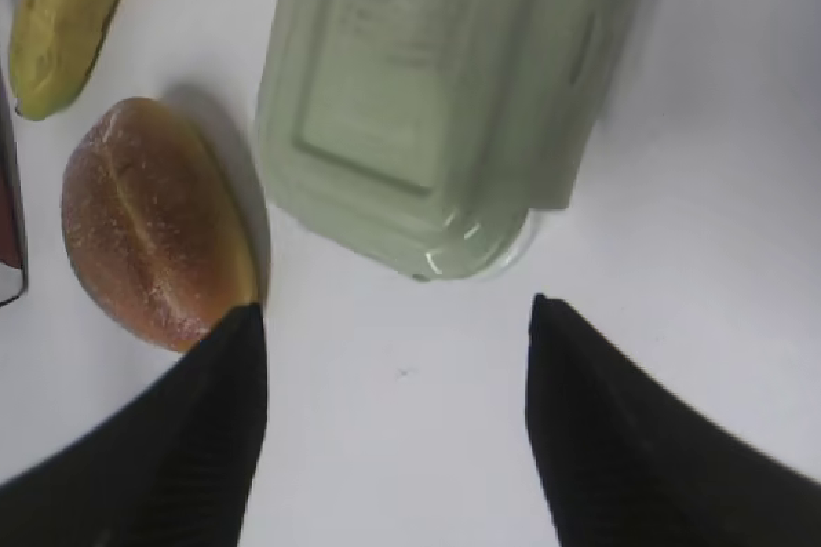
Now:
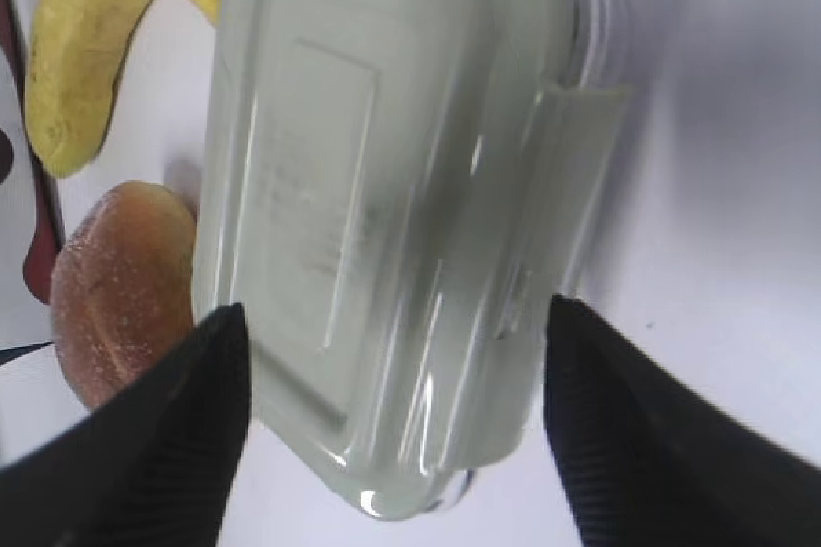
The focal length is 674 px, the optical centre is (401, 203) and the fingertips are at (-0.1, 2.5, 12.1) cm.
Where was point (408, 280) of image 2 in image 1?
[498, 51]
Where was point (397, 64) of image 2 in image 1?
out of view
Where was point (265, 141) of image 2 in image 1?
out of view
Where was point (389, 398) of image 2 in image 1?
[476, 157]
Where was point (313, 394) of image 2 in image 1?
[396, 180]
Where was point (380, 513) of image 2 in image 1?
[446, 270]
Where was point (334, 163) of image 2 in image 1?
out of view
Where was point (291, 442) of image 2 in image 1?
[355, 243]
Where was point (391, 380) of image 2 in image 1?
[480, 141]
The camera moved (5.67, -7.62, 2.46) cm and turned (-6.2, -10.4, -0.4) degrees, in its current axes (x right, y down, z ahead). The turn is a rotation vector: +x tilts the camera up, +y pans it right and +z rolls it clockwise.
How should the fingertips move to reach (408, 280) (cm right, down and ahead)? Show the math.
Match in image 1: (498, 51)
Lens distortion: small
Without the rotation = (498, 51) rotated by (6.2, 10.4, 0.4) degrees = (635, -36)
Shift in y = -36 − 280 = -316 px
Pixels from centre = -36 − 203 = -239 px
Depth = (focal length × move down − pixels from centre × move ahead) ÷ shift = (674 × (-7.62) − (-239) × 2.46) ÷ (-316) = (-5135.88 − (-587.94)) ÷ (-316) = -4547.94 ÷ (-316) = 14.4 cm
Right of the camera = (x − centre x) × depth ÷ focal length = (408 − 401) × 14.4 ÷ 674 = 0.1 cm
Down from the camera = (y − centre y) × depth ÷ focal length = (280 − 203) × 14.4 ÷ 674 = 1.6 cm
From the fingertips = (right, down, depth) − fingertips = (0.1, 1.6, 14.4) − (-0.1, 2.5, 12.1) = (0.2, -0.9, 2.3) cm
Is that point where the fingertips would close? no
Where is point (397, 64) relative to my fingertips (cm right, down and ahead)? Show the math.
Match in image 1: out of view, so can't triangulate
Estimated depth ≈ 13.5 cm
Right of the camera = (x − centre x) × depth ÷ focal length = (397 − 401) × 13.5 ÷ 674 = -0.1 cm
Down from the camera = (y − centre y) × depth ÷ focal length = (64 − 203) × 13.5 ÷ 674 = -2.8 cm
From the fingertips = (right, down, depth) − fingertips = (-0.1, -2.8, 13.5) − (-0.1, 2.5, 12.1) = (0.0, -5.3, 1.4) cm
Is that point where the fingertips would close? no
